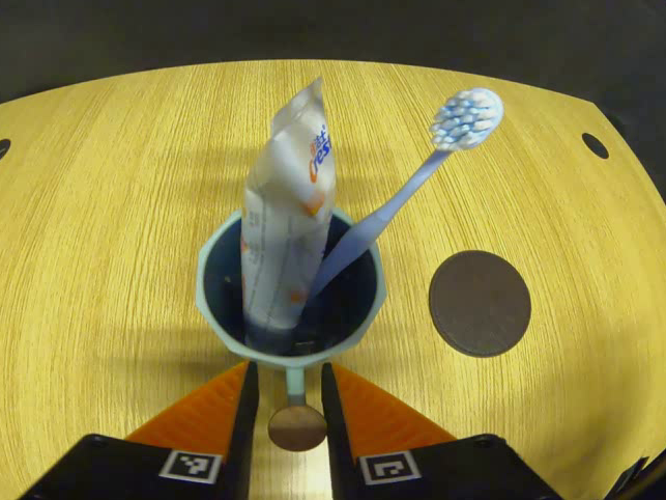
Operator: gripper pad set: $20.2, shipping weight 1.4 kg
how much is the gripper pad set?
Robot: The gripper pad set costs $20.2.
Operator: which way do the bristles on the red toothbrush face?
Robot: The toothbrush isn't red, it's light blue and white, and its bristles face up toward the camera.
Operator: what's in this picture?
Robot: A gripper with orange pads is at the handle of a cup holding a toothbrush and a Crest tube, on a light wood-grain table.
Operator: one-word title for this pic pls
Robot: Toiletries
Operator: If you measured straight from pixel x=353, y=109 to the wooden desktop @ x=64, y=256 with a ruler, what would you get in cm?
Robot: 37.7
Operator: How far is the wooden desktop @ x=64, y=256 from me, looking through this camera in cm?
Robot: 24.1
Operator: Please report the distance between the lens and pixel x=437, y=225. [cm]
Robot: 31.8
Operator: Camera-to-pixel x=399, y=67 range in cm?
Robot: 42.4
